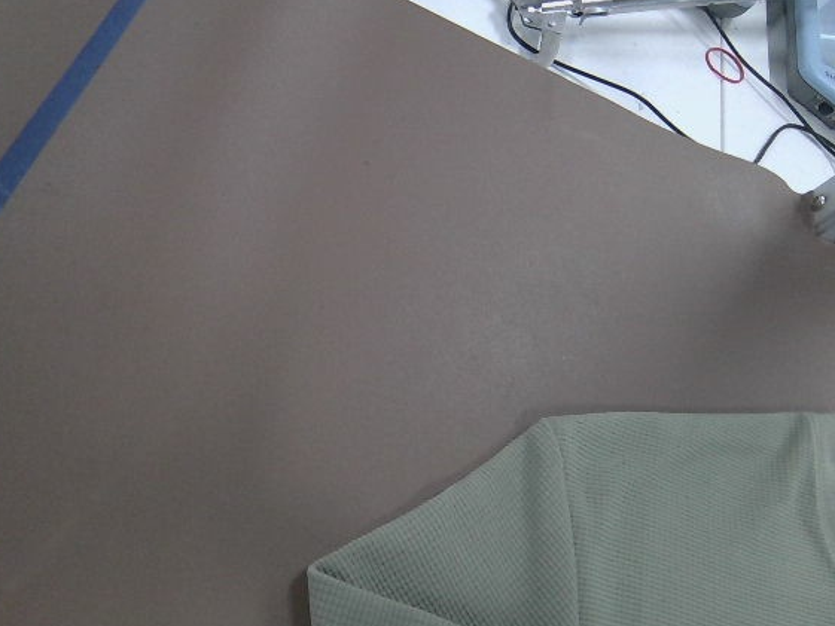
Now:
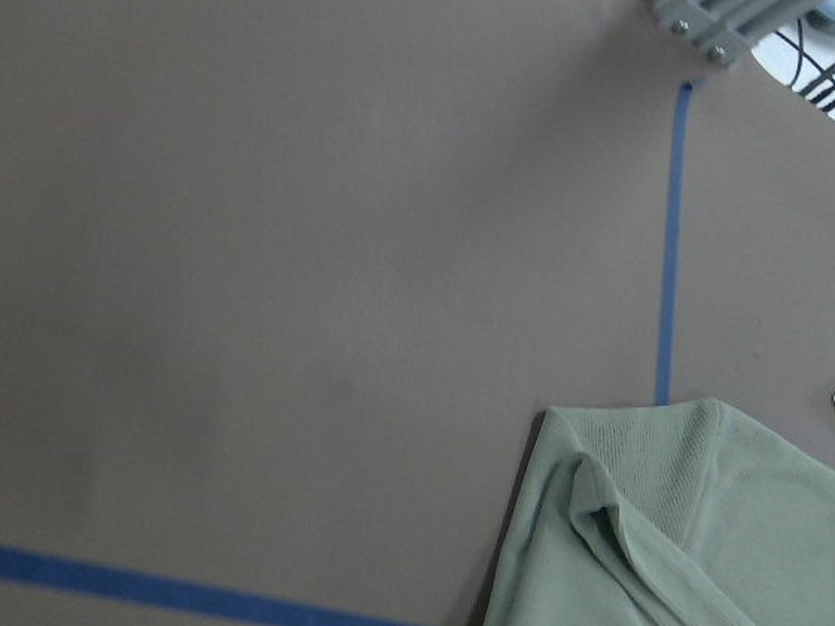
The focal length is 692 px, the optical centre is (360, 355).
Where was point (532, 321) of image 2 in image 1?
out of view
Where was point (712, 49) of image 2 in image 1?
out of view
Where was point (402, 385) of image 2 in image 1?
out of view
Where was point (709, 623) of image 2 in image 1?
out of view
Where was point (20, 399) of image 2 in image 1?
out of view
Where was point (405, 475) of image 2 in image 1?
out of view
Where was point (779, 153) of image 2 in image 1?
out of view
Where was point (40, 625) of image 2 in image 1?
out of view
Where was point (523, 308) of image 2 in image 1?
out of view
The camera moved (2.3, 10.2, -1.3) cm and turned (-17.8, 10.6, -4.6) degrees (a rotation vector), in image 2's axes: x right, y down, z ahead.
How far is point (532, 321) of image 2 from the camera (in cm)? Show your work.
Match in image 1: out of view, so can't triangulate
Depth ≈ 32.4 cm
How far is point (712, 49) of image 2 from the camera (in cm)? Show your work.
Match in image 1: out of view, so can't triangulate
Depth ≈ 42.3 cm
